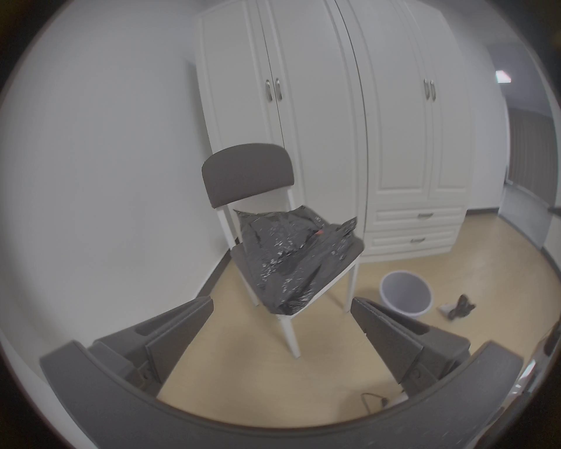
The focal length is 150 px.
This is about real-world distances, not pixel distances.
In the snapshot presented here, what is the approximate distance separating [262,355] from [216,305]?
1.442ft

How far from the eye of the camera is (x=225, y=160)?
1.662ft

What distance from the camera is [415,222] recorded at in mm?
725

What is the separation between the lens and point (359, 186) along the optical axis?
0.708 m

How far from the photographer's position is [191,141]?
837mm

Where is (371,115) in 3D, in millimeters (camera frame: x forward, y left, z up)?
(536, -417, 502)

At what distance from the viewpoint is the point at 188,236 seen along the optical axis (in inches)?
32.51

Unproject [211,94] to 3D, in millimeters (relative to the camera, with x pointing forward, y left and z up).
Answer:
(591, 361, 680)

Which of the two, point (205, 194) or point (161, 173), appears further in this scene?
point (205, 194)

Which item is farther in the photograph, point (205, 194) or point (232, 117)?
point (205, 194)

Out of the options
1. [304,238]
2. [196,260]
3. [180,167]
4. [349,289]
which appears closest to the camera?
[304,238]

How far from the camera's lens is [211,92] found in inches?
23.00

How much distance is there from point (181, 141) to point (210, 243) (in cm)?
71.2

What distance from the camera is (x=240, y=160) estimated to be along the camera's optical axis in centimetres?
53.4

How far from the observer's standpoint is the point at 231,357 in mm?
545

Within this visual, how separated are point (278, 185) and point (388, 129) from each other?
600 millimetres

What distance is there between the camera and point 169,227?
693 mm

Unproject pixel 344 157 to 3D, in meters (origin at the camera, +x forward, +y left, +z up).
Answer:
(0.658, -0.306, 0.324)

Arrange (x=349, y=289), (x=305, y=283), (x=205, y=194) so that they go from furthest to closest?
(x=205, y=194), (x=349, y=289), (x=305, y=283)

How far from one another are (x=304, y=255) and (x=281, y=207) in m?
0.504

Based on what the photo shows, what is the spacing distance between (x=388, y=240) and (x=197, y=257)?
1.205 m

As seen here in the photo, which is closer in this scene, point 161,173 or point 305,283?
point 305,283

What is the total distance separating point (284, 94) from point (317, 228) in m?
0.622
